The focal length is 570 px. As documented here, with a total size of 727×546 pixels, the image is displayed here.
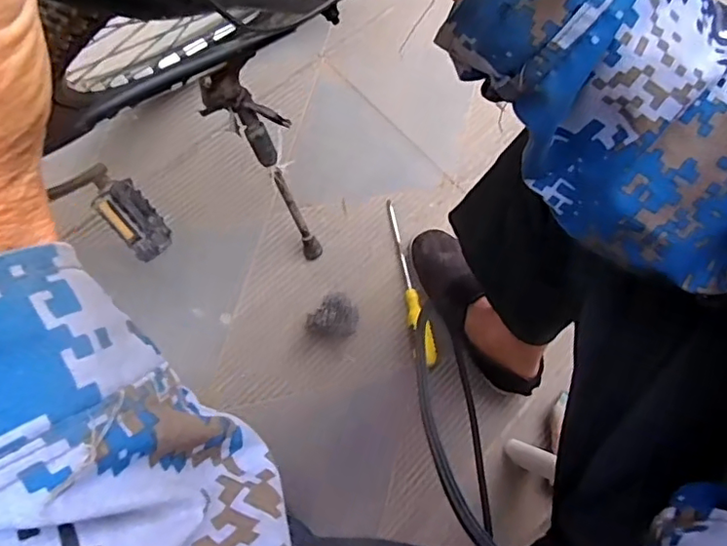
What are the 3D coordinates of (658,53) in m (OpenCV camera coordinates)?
(0.129, -0.096, 0.250)

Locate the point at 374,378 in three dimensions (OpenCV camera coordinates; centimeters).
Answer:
(1.5, 14.2, 76.8)

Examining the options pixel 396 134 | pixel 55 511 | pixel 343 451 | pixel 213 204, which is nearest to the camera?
pixel 55 511

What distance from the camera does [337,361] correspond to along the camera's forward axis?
0.763 metres

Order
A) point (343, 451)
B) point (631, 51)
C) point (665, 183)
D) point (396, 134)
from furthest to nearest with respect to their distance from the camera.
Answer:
point (396, 134), point (343, 451), point (665, 183), point (631, 51)

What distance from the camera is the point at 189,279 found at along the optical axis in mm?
764

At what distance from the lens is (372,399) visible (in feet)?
2.490

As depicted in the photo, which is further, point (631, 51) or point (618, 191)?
point (618, 191)

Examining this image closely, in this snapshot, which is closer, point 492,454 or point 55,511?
point 55,511

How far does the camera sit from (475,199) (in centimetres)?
63.8

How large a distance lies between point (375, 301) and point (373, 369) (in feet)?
0.306

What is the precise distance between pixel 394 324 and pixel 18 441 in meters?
0.668

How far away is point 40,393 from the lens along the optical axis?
0.476 feet

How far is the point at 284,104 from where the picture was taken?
0.884 m

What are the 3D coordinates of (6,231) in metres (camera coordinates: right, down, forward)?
(-0.093, -0.011, 0.149)

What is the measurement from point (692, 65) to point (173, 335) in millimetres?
626

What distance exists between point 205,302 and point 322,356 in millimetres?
171

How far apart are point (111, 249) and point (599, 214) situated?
63.1cm

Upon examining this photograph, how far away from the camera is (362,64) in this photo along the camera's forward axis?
2.927 ft

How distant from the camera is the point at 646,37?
0.821ft

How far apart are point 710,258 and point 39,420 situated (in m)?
0.318

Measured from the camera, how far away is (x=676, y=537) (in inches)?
9.66

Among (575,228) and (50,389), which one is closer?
(50,389)
